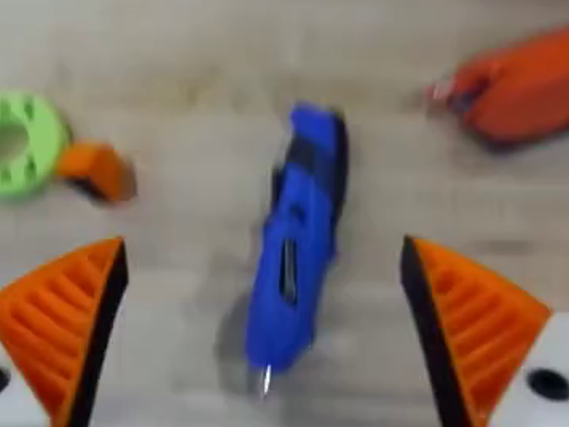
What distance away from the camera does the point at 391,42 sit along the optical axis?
491mm

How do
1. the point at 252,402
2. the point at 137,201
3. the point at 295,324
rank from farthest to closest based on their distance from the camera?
the point at 137,201, the point at 252,402, the point at 295,324

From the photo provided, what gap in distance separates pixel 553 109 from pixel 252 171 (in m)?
0.220

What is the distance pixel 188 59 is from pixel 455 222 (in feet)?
0.826

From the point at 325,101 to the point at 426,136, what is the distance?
0.085 m

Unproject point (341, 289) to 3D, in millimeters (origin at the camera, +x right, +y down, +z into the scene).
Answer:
(43, 57, 440)

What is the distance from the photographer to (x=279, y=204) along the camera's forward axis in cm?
41.8

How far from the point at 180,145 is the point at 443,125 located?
21.1 centimetres

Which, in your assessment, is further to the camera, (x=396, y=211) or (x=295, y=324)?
(x=396, y=211)

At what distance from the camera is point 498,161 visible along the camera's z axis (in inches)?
18.31

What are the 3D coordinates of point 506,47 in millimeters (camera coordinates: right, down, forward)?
(182, -137, 490)

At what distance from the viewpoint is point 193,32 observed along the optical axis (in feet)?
1.610

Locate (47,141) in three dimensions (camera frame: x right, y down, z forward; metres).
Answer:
(-0.182, -0.056, 0.441)

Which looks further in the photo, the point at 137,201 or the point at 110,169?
the point at 137,201

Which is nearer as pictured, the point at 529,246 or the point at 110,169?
the point at 110,169

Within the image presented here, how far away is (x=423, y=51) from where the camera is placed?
0.489 meters

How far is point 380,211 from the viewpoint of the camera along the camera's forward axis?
454 mm

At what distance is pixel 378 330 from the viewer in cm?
43.3

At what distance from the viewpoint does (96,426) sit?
415 mm

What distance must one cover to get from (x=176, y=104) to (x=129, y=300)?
0.162 meters

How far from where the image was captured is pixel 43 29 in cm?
48.9

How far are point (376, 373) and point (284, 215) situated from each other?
0.441ft

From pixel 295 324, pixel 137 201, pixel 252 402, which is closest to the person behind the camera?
pixel 295 324
